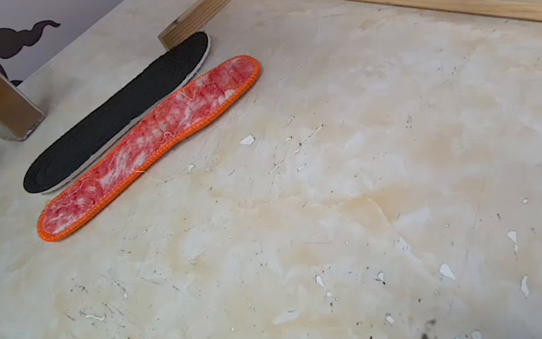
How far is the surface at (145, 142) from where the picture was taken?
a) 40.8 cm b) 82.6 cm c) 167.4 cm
a) 40.8 cm

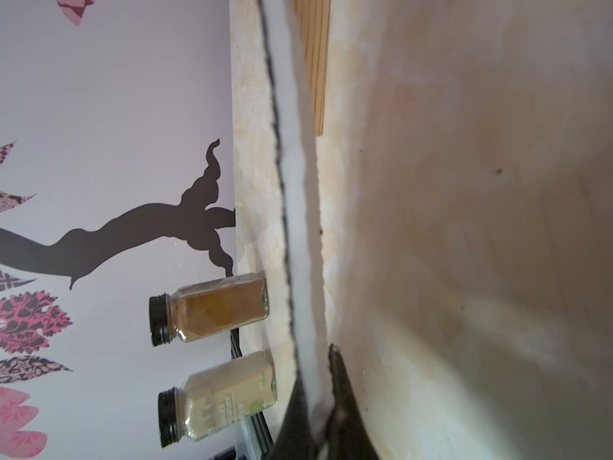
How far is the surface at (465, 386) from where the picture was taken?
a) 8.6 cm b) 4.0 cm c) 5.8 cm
a) 8.6 cm

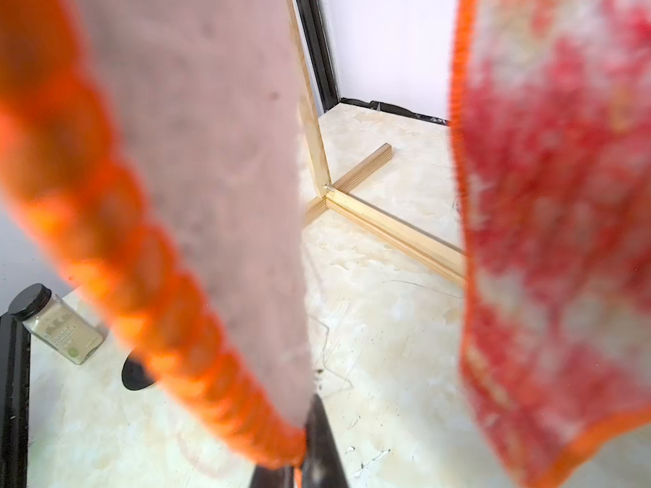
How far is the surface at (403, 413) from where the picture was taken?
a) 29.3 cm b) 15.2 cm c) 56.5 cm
a) 29.3 cm

